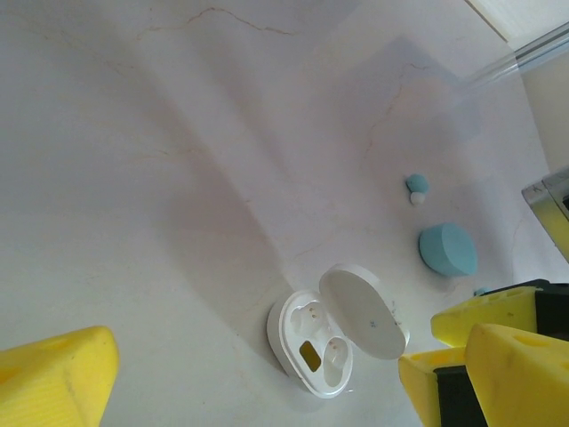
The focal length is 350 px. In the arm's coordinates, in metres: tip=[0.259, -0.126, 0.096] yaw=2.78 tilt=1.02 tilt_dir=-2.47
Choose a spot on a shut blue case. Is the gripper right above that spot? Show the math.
Shut blue case: pixel (446, 250)
Where the gripper would land: (170, 346)
Gap right in the picture ≈ 0.211 m
Gap up in the picture ≈ 0.072 m
Picture right, in the arm's axes = (cos(yaw), sin(yaw)) = (cos(2.78), sin(2.78)) = (-0.935, 0.354)
Picture up, in the arm's axes = (-sin(yaw), cos(yaw)) = (-0.354, -0.935)
Move = gap right * picture right + gap up * picture up = 0.211 * (-0.935, 0.354) + 0.072 * (-0.354, -0.935) = (-0.223, 0.007) m
Goal = tip + move = (0.259, -0.126) + (-0.223, 0.007) = (0.036, -0.119) m
Distance to move = sqrt((-0.223)^2 + 0.007^2) = 0.223 m
Lined up (within 0.02 m)? 0.223 >= 0.02, so no
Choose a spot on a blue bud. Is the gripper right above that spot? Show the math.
Blue bud: pixel (417, 184)
Where the gripper would land: (170, 346)
Gap right in the picture ≈ 0.204 m
Gap up in the picture ≈ 0.134 m
Picture right, in the arm's axes = (cos(yaw), sin(yaw)) = (cos(2.78), sin(2.78)) = (-0.935, 0.354)
Picture up, in the arm's axes = (-sin(yaw), cos(yaw)) = (-0.354, -0.935)
Move = gap right * picture right + gap up * picture up = 0.204 * (-0.935, 0.354) + 0.134 * (-0.354, -0.935) = (-0.238, -0.053) m
Goal = tip + move = (0.259, -0.126) + (-0.238, -0.053) = (0.021, -0.179) m
Distance to move = sqrt((-0.238)^2 + (-0.053)^2) = 0.244 m
Lined up (within 0.02 m)? 0.244 >= 0.02, so no
